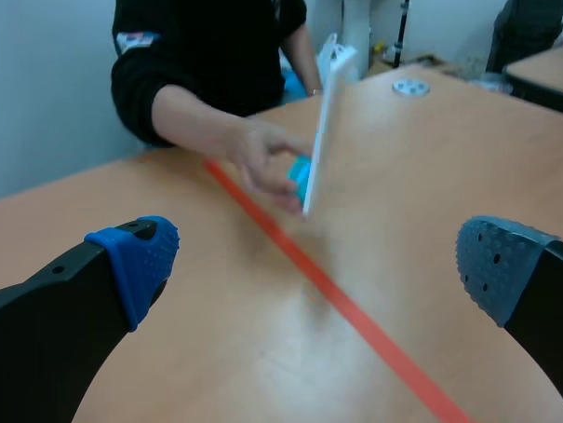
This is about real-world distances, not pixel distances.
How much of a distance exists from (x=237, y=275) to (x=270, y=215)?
104 mm

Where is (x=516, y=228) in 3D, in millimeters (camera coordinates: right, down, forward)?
(59, 4, 90)

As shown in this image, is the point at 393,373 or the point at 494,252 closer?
the point at 494,252

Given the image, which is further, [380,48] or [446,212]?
[380,48]

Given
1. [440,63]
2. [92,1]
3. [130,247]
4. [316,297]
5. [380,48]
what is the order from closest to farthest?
1. [130,247]
2. [316,297]
3. [92,1]
4. [440,63]
5. [380,48]

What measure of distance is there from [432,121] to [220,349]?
21.36 inches

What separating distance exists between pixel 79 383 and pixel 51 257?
1.422 ft

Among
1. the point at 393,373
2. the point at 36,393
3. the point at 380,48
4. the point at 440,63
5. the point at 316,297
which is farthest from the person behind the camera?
the point at 380,48

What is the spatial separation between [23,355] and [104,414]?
11.70 inches

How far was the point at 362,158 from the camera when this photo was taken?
57.3 cm

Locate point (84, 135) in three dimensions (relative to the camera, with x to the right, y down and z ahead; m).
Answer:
(-0.530, -0.204, 0.989)

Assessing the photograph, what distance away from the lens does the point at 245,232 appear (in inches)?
18.03

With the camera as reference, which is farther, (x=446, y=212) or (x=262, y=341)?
(x=446, y=212)

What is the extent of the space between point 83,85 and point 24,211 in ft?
1.813

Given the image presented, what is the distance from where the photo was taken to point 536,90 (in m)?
0.759

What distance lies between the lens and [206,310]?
37.3 cm

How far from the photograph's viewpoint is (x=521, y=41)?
86.85 inches

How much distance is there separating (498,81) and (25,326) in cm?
275.7

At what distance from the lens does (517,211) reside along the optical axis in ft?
1.518

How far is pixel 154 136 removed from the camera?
1.757 ft

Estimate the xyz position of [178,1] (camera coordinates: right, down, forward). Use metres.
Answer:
(-0.188, -0.383, 0.668)

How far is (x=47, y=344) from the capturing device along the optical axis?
0.068 metres

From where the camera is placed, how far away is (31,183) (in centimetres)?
92.7
